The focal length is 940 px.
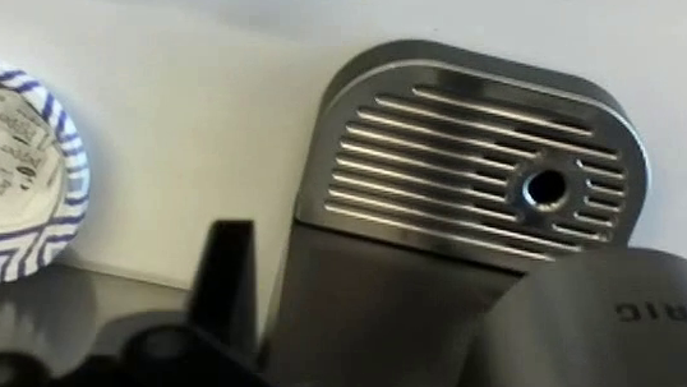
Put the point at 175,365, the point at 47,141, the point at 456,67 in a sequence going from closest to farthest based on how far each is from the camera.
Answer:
the point at 175,365 → the point at 456,67 → the point at 47,141

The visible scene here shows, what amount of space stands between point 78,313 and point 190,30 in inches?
7.67

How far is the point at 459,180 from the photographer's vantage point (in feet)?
1.83

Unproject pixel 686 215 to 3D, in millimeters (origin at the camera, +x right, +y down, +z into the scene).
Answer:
(219, 14, 605)

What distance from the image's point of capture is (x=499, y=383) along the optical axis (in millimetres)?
365

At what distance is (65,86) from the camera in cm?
57.6

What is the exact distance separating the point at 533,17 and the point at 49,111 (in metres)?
0.29

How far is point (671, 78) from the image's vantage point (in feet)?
1.84

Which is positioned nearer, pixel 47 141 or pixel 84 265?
pixel 47 141

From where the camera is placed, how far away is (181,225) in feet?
2.04

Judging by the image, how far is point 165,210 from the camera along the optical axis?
616 mm

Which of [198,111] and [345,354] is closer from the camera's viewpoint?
[345,354]

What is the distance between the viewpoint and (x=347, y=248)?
0.57 meters

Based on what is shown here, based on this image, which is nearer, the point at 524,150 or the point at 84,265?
the point at 524,150

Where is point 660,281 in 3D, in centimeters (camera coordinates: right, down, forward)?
(12.1, 3.3, 36.1)

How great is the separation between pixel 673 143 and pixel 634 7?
94 mm

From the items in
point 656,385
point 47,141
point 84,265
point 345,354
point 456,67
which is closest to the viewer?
point 656,385

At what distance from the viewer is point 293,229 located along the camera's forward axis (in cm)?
57.0

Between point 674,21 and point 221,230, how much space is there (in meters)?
0.46

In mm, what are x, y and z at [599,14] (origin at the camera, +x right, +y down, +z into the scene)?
(149, -104, 545)

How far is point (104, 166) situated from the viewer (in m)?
0.60

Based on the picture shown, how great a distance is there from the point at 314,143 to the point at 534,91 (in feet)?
0.43

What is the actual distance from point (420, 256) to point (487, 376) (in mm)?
202
